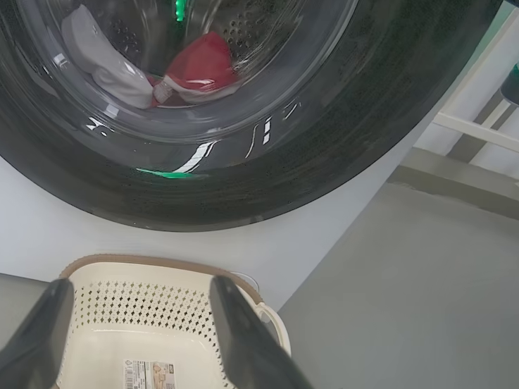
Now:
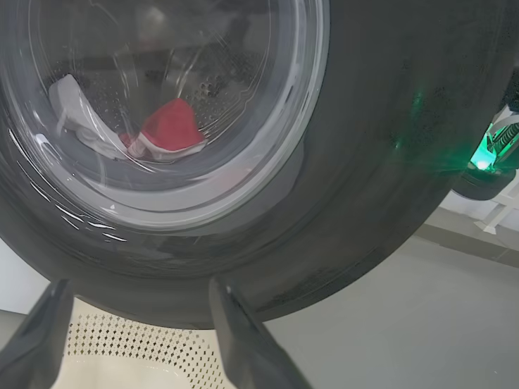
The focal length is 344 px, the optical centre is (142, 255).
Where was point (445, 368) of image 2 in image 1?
[482, 338]
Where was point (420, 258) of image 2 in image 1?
[453, 219]
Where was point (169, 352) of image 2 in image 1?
[193, 320]
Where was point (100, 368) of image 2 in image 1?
[121, 337]
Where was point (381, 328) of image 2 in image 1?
[415, 295]
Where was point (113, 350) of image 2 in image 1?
[134, 318]
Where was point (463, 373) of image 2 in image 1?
[500, 344]
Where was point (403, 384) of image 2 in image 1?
[437, 354]
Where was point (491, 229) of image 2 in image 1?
out of view
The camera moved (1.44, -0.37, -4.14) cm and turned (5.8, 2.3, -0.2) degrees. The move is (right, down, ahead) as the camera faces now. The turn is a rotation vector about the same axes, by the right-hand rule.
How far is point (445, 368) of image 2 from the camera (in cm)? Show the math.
Same point in image 1: (482, 338)
Lens distortion: too large to triangulate
Depth ≈ 79.4 cm
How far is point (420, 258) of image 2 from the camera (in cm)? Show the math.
Same point in image 1: (453, 219)
Lens distortion: too large to triangulate
Depth ≈ 121.4 cm
